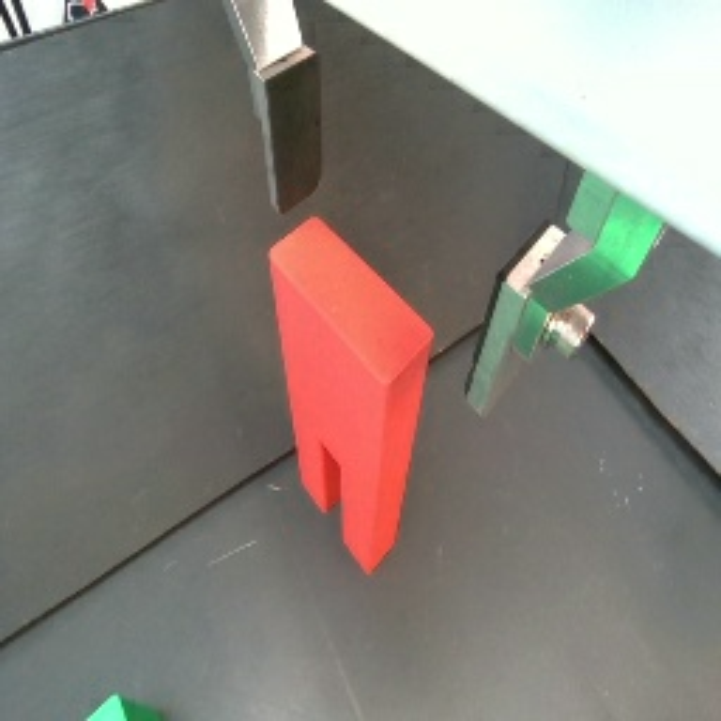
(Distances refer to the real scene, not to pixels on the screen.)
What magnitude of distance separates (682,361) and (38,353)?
394 millimetres

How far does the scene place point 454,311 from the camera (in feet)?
1.068

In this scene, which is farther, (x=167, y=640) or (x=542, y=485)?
(x=542, y=485)

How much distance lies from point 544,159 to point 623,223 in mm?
298

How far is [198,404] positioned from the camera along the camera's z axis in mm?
263

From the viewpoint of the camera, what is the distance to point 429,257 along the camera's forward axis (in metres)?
0.313

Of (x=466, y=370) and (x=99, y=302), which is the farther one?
(x=466, y=370)

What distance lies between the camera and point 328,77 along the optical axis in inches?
10.67

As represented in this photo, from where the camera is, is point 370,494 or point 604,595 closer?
point 370,494

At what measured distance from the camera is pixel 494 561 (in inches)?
10.43

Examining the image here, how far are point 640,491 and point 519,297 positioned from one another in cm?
24.8

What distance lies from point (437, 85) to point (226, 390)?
20.8 cm

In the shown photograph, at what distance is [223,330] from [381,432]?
14.2 cm

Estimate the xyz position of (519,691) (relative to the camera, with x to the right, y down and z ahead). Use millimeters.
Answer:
(90, 132, 234)

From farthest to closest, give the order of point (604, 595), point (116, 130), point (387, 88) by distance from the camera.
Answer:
point (387, 88)
point (604, 595)
point (116, 130)

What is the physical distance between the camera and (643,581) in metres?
0.260

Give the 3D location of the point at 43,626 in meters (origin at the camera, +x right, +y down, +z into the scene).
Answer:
(-0.175, 0.112, 0.247)

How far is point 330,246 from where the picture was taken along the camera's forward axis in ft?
0.549

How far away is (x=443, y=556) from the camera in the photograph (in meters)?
0.266

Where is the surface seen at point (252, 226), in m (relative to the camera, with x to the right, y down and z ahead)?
(-0.060, -0.062, 0.264)

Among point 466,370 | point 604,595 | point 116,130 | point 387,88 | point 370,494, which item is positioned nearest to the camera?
point 370,494

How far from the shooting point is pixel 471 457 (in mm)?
296

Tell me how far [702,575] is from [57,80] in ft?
1.356
